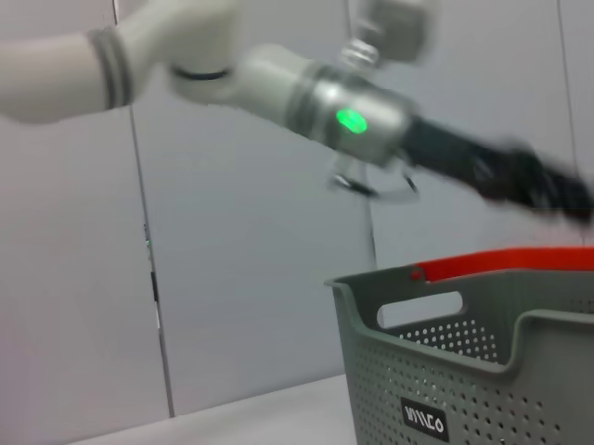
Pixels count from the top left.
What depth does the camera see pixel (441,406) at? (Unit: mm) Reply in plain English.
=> The camera is separated from pixel (441,406) by 392 mm.
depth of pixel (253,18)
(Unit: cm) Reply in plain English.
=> The camera is separated from pixel (253,18) by 87.9 cm.
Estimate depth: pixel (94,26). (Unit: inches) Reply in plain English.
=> Pixel (94,26) sits 31.4 in from the camera.
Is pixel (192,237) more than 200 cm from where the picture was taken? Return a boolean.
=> False
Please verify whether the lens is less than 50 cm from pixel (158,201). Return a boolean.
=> False
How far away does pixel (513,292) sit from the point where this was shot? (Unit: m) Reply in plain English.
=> The depth of pixel (513,292) is 0.636 m.
